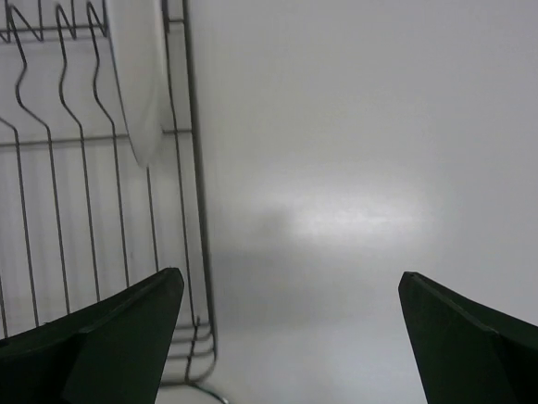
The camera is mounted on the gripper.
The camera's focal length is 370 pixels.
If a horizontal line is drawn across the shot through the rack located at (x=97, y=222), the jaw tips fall below it.
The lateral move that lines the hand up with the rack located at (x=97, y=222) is 7.8in to the left.
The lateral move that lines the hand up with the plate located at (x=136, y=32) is 3.4in to the left.
